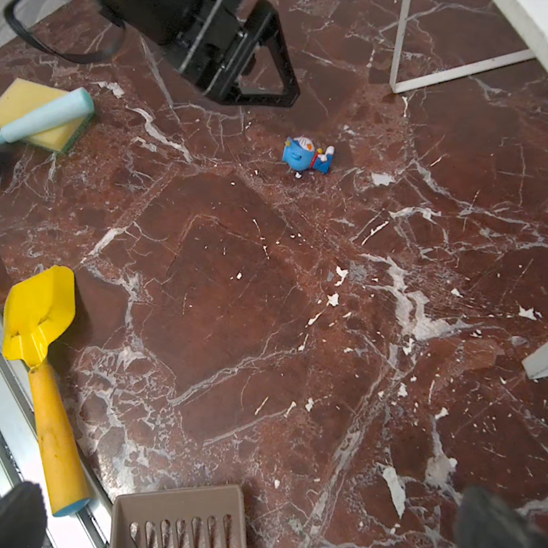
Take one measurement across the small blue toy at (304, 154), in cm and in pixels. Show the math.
True span ≈ 4.7 cm
Edges: (283, 150), (332, 160)
Span in the image = √((332 − 283)² + (160 − 150)²) = 50 px
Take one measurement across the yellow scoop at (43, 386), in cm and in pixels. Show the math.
True span ≈ 19.2 cm
Edges: (35, 275), (53, 513)
Span in the image = √((53 − 35)² + (513 − 275)²) = 239 px
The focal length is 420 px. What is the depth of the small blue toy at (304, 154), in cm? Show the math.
Depth = focal length × true span ÷ span in the image = 420 × 4.7 ÷ 50 = 39.5 cm
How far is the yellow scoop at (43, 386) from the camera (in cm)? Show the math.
Depth = focal length × true span ÷ span in the image = 420 × 19.2 ÷ 239 = 33.7 cm
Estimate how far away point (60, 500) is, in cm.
28.4
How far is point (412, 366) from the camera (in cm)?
30.9
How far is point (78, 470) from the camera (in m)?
0.297
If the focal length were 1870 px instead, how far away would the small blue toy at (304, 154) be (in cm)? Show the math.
Depth = focal length × true span ÷ span in the image = 1870 × 4.7 ÷ 50 = 175.8 cm
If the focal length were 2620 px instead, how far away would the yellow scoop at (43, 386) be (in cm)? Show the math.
Depth = focal length × true span ÷ span in the image = 2620 × 19.2 ÷ 239 = 210.5 cm
